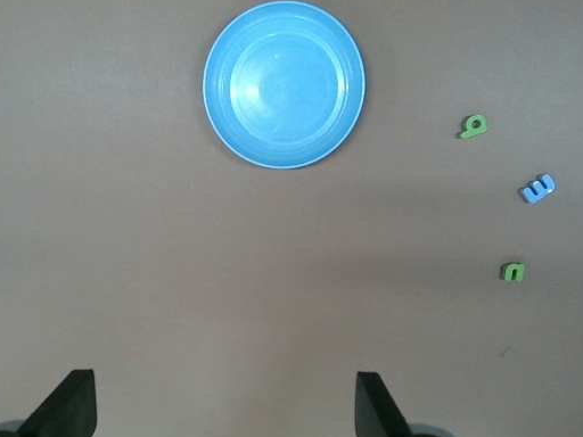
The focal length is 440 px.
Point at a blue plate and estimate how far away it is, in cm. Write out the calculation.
Pixel: (284, 72)
Opposite edges: (284, 1), (284, 167)
Span in the image = 167 - 1 = 166 px
Physical span ~ 19.8 cm
Distance = focal length * physical span / span in the image = 440 * 19.8 / 166 = 52.5 cm
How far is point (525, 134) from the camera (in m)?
0.557
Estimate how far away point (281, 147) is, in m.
0.572
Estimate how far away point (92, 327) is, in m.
0.652
